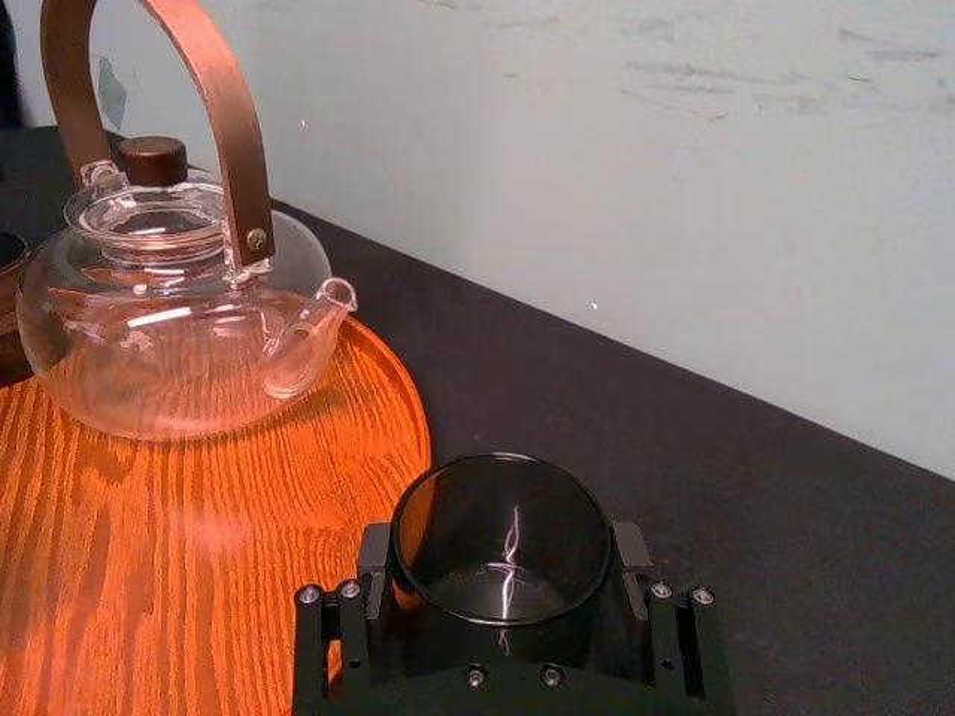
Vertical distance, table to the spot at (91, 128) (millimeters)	121
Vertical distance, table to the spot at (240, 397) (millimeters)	33
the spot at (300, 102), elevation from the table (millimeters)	93
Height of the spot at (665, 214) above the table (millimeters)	86
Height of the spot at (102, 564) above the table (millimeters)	0
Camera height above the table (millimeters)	198
